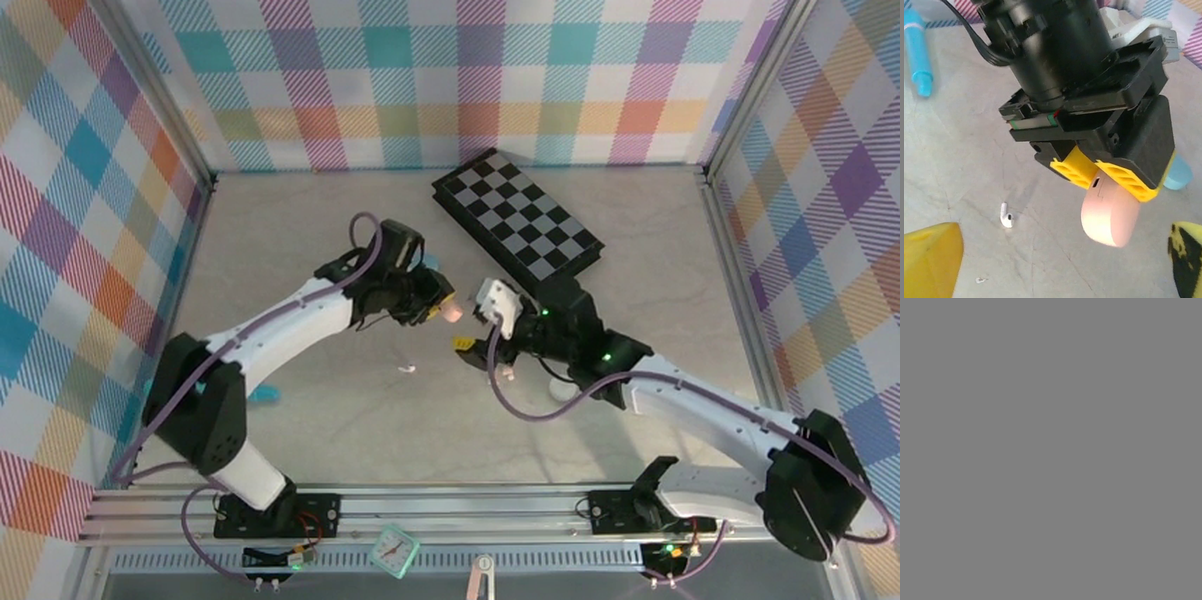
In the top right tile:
[request] How far forward, along the gripper's axis, is the tiny white plastic earbud at (1004, 215) from the tips of the jaws? Round it.
[reply] 0.16m forward.
[request] Do you know how far the fingertips are from the charging case at (1108, 215)? Round it.
[reply] Close to 0.07m.
[request] Is the tool tip left of the tiny white plastic earbud at (1004, 215)? Write 1 for yes and 0 for no.
[reply] 0
